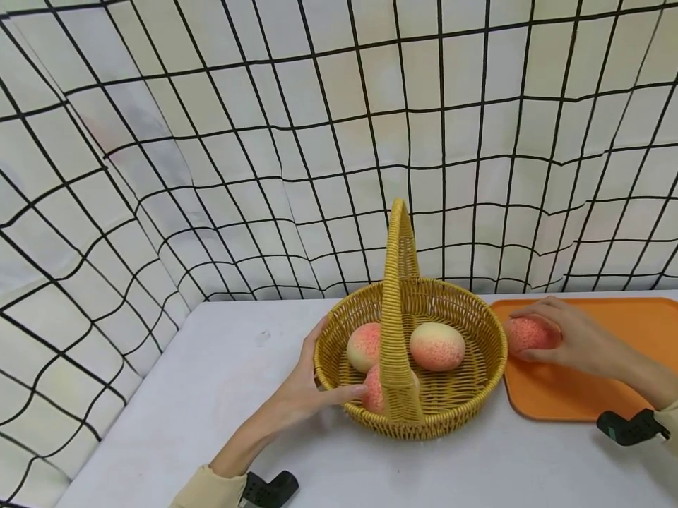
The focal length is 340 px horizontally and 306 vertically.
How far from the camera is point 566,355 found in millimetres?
379

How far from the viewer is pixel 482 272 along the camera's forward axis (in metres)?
0.611

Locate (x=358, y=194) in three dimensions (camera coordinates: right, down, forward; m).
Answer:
(0.032, -0.106, 0.549)

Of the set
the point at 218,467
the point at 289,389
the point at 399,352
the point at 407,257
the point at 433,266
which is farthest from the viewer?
the point at 433,266

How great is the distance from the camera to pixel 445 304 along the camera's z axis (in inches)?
21.24

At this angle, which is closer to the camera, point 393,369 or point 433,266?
point 393,369

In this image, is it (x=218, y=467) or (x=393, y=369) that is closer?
(x=393, y=369)

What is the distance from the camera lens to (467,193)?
51.8 cm

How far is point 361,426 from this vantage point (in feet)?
1.453

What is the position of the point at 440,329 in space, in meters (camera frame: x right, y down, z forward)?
(0.137, 0.115, 0.454)

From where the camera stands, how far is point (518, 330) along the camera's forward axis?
44.4 centimetres

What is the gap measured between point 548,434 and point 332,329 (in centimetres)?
31.2

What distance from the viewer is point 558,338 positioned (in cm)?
41.9

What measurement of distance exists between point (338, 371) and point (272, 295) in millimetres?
280

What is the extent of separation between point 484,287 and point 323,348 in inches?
13.43

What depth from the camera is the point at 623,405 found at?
38.0 centimetres

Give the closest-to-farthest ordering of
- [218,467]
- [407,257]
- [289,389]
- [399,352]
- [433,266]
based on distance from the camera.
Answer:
[399,352] → [218,467] → [289,389] → [407,257] → [433,266]

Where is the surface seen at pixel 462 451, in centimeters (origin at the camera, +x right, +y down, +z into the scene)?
(14.6, 26.1, 39.5)

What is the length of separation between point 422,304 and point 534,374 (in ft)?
0.647

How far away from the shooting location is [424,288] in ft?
1.795

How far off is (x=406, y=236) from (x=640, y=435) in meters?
0.356

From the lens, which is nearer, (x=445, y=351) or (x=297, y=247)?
(x=445, y=351)

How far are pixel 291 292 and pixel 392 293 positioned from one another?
467 mm
